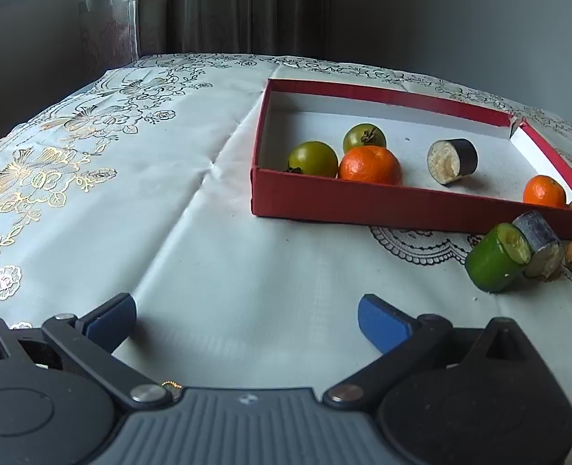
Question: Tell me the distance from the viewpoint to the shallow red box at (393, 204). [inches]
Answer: Somewhere near 7.7 in.

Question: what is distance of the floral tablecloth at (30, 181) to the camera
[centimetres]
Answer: 21.9 cm.

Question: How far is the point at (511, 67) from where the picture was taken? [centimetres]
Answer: Estimated at 85.2 cm.

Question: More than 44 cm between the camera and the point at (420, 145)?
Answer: No.

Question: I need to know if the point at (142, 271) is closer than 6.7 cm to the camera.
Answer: No.

